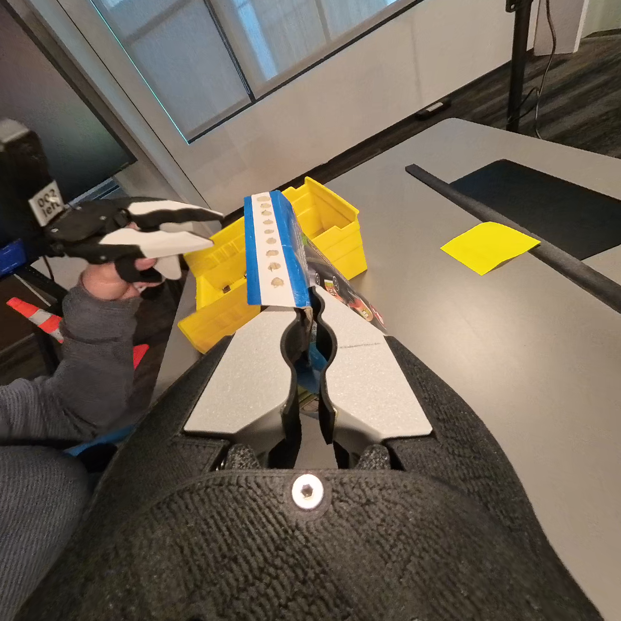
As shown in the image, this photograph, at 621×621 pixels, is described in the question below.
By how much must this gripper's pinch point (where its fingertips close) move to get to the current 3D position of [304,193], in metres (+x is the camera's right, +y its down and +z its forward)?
(-0.011, -0.210, 0.344)

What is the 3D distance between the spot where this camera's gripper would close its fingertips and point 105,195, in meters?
3.145

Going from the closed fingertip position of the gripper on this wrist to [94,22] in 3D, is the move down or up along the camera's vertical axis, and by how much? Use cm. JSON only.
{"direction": "up", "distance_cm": 202.1}

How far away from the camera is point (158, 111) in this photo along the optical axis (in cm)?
220.4

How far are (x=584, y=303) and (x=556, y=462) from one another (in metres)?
0.157

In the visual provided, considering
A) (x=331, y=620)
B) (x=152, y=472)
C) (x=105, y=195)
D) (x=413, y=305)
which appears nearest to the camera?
(x=331, y=620)

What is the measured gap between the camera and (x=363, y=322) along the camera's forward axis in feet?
0.338

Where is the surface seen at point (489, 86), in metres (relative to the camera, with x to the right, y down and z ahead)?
(1.595, -1.992, 2.317)

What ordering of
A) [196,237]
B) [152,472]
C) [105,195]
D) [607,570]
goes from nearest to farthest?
[152,472] → [607,570] → [196,237] → [105,195]

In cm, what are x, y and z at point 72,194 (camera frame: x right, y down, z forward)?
(-110.5, -54.1, 121.2)

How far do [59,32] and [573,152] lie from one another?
2928 millimetres

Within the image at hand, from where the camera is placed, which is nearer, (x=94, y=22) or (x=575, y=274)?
(x=575, y=274)

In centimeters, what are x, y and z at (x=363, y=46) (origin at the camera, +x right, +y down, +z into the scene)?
(44.1, -218.7, 215.8)

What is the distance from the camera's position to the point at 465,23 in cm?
217.3

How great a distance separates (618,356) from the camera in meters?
0.217

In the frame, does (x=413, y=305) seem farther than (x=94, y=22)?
No

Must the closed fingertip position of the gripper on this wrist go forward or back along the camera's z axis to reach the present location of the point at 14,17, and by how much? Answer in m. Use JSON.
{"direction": "forward", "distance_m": 0.712}

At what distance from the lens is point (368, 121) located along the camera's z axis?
249.9 cm

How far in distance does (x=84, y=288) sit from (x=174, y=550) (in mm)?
350

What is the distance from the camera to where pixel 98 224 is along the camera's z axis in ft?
0.851

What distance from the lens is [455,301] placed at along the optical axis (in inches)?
12.29

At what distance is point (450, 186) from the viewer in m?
0.459

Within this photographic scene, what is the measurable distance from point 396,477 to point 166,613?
0.137 feet

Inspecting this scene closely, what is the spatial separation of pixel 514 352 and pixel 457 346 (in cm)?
4.8

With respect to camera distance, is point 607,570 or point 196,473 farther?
point 607,570

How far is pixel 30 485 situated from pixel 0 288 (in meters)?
3.449

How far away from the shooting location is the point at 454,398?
0.073 metres
